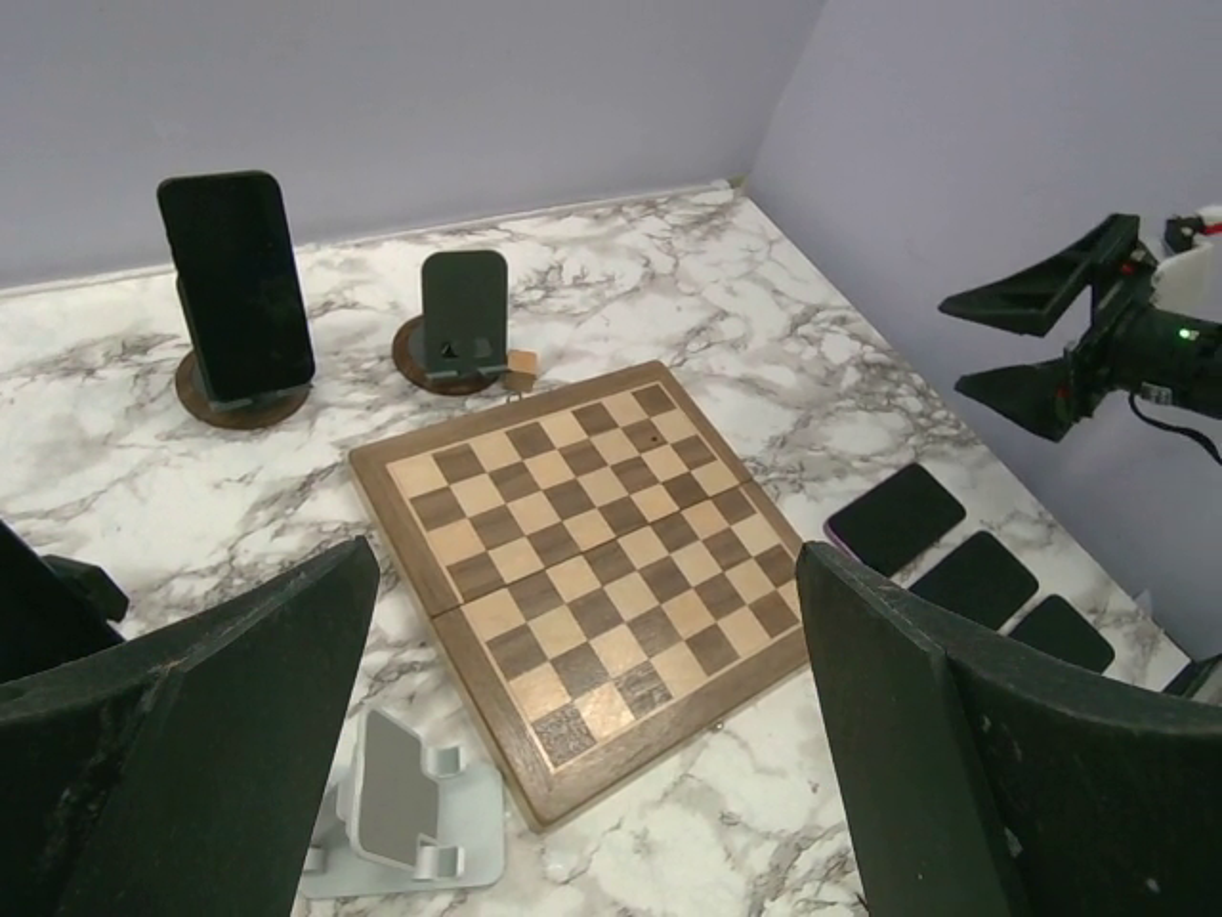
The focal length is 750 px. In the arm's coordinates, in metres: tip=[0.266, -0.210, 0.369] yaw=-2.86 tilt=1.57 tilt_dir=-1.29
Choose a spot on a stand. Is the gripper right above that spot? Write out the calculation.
Stand: pixel (409, 820)
Where the gripper would land: (435, 875)
Error right in the picture ≈ -0.018 m
Error up in the picture ≈ 0.018 m
Picture right, in the arm's axes = (cos(yaw), sin(yaw)) = (cos(-2.86), sin(-2.86)) = (-0.961, -0.278)
Picture up, in the arm's axes = (-sin(yaw), cos(yaw)) = (0.278, -0.961)
Move = error right × picture right + error up × picture up = -0.018 × (-0.961, -0.278) + 0.018 × (0.278, -0.961) = (0.022, -0.012) m
Target = tip + move = (0.266, -0.210) + (0.022, -0.012) = (0.288, -0.222) m
Length of the move = √(0.022² + (-0.012)²) = 0.025 m
Lined up (within 0.02 m)? 0.025 ≥ 0.02, so no
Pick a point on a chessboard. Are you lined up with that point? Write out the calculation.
Chessboard: pixel (592, 553)
Where the gripper would land: (435, 875)
Error right in the picture ≈ 0.080 m
Error up in the picture ≈ 0.215 m
Picture right, in the arm's axes = (cos(yaw), sin(yaw)) = (cos(-2.86), sin(-2.86)) = (-0.961, -0.278)
Picture up, in the arm's axes = (-sin(yaw), cos(yaw)) = (0.278, -0.961)
Move = error right × picture right + error up × picture up = 0.080 × (-0.961, -0.278) + 0.215 × (0.278, -0.961) = (-0.017, -0.229) m
Target = tip + move = (0.266, -0.210) + (-0.017, -0.229) = (0.249, -0.439) m
Length of the move = √((-0.017)² + (-0.229)²) = 0.230 m
Lined up (within 0.02 m)? 0.230 ≥ 0.02, so no
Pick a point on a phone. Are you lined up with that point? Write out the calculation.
Phone: pixel (226, 224)
Where the gripper would land: (435, 875)
Error right in the picture ≈ -0.194 m
Error up in the picture ≈ 0.336 m
Picture right, in the arm's axes = (cos(yaw), sin(yaw)) = (cos(-2.86), sin(-2.86)) = (-0.961, -0.278)
Picture up, in the arm's axes = (-sin(yaw), cos(yaw)) = (0.278, -0.961)
Move = error right × picture right + error up × picture up = -0.194 × (-0.961, -0.278) + 0.336 × (0.278, -0.961) = (0.280, -0.269) m
Target = tip + move = (0.266, -0.210) + (0.280, -0.269) = (0.546, -0.479) m
Length of the move = √(0.280² + (-0.269)²) = 0.388 m
Lined up (within 0.02 m)? 0.388 ≥ 0.02, so no
